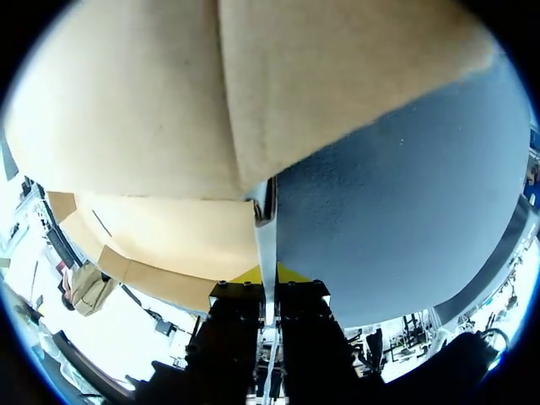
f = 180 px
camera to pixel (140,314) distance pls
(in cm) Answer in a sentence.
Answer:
The z-distance from the camera to pixel (140,314) is 302.2 cm.
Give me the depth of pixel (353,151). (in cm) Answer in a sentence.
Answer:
From the viewpoint of this photo, pixel (353,151) is 9.3 cm away.
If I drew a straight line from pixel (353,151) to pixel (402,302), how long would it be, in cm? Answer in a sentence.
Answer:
Taking depth into account, pixel (353,151) and pixel (402,302) are 25.3 cm apart.
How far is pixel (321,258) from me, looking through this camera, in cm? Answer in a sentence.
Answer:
From where the picture was taken, pixel (321,258) is about 14.1 cm away.
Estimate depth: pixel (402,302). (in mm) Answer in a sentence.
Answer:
From the viewpoint of this photo, pixel (402,302) is 184 mm away.
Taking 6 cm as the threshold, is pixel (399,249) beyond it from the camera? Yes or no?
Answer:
Yes
